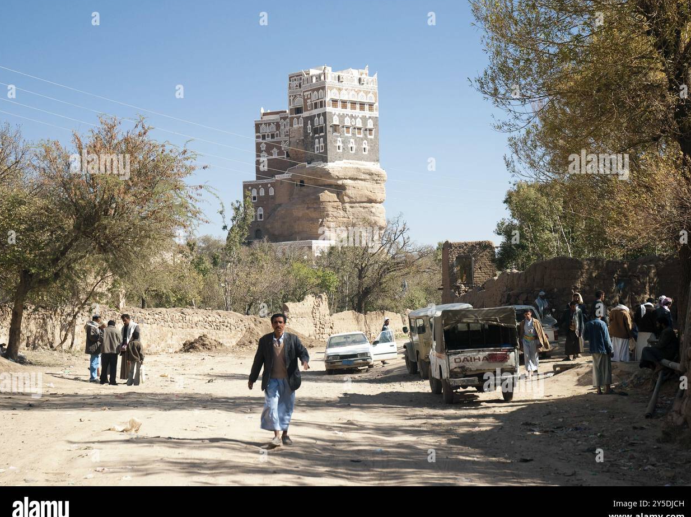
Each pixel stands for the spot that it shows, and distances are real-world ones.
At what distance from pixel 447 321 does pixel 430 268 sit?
38573 mm

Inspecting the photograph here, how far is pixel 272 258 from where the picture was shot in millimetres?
66157

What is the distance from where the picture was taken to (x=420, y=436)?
37.9 ft

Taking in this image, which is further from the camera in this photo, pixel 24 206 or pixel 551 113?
pixel 24 206

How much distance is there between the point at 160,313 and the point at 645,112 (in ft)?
93.6

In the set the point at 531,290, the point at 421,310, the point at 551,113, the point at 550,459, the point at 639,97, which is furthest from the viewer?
the point at 531,290

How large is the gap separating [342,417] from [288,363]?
4.59 meters

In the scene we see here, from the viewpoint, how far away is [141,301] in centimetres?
4582

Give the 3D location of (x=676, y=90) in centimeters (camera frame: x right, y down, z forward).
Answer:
(671, -340, 1388)

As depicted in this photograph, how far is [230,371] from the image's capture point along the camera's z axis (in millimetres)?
28375

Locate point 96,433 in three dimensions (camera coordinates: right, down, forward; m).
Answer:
(-3.82, 2.68, 10.49)

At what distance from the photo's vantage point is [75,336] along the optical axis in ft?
99.6

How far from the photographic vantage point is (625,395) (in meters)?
13.4

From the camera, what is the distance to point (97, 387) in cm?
1850

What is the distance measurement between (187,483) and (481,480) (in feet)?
11.0

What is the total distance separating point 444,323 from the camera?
1585 centimetres

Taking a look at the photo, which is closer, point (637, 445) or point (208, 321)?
point (637, 445)

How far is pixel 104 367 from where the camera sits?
63.4 feet

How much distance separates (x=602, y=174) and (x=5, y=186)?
20.1 meters

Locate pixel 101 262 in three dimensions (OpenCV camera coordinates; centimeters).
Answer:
(-853, 16, 2394)

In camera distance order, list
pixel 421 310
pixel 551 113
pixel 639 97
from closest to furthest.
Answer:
pixel 639 97 < pixel 551 113 < pixel 421 310

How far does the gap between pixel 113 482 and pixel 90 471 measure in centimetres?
76

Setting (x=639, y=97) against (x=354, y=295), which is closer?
(x=639, y=97)
